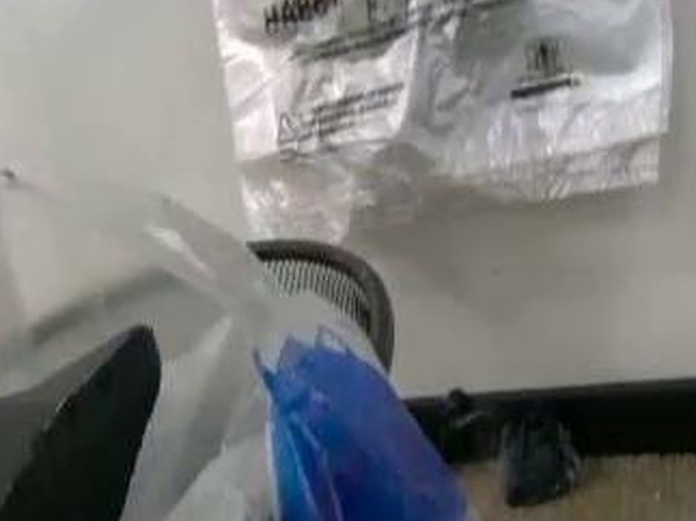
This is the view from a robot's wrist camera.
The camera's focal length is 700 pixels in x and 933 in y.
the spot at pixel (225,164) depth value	62.3 cm
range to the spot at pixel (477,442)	60.3 cm
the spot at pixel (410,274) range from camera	58.7 cm
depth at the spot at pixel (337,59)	49.4 cm
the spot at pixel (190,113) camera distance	62.3 cm
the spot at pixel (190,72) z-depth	60.9 cm
